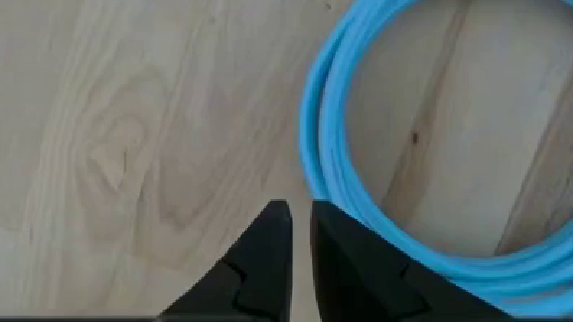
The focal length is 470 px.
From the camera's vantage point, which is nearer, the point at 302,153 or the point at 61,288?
the point at 302,153

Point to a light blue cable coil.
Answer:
(508,117)

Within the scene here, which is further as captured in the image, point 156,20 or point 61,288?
point 61,288

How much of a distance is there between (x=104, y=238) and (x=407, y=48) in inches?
5.76

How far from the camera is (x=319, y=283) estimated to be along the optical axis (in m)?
0.096

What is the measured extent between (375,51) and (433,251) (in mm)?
78

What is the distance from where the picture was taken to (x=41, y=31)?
182 millimetres

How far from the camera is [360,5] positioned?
0.558ft

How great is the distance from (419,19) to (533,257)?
0.098 meters

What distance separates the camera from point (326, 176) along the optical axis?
17.2cm

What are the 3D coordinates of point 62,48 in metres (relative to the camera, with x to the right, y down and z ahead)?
(-0.092, -0.046, 0.183)

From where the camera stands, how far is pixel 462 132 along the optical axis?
0.184m

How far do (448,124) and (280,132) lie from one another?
64 millimetres

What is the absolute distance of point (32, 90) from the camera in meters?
0.186

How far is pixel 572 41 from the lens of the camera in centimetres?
17.8

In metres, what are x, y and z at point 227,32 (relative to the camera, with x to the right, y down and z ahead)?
(-0.023, -0.051, 0.180)

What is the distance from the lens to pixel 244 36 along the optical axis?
18.1cm
